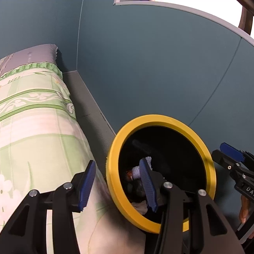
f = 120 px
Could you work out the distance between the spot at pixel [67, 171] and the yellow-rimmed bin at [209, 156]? roughly 33.6 centimeters
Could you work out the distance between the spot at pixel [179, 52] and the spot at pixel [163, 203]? roughly 40.7 centimeters
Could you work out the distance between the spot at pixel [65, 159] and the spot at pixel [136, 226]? roughly 17.4 centimeters
